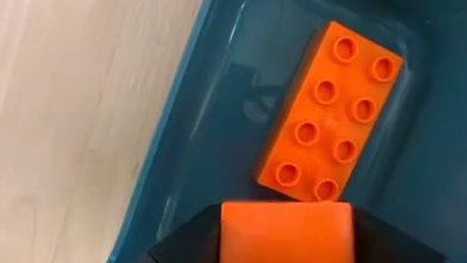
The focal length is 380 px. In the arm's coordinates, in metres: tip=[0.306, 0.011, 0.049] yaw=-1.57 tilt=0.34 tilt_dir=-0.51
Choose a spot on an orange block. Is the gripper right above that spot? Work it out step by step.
Orange block: pixel (289, 250)
Where the gripper would land: (285, 223)
Error right in the picture ≈ -0.004 m
Error up in the picture ≈ -0.002 m
Picture right, in the arm's axes = (cos(yaw), sin(yaw)) = (cos(-1.57), sin(-1.57)) = (0.001, -1.000)
Picture up, in the arm's axes = (-sin(yaw), cos(yaw)) = (1.000, 0.001)
Move = error right × picture right + error up × picture up = -0.004 × (0.001, -1.000) + (-0.002) × (1.000, 0.001) = (-0.002, 0.004) m
Goal = tip + move = (0.306, 0.011) + (-0.002, 0.004) = (0.304, 0.015) m
Length of the move = √((-0.002)² + 0.004²) = 0.004 m
Lined up (within 0.02 m)? 0.004 < 0.02, so yes
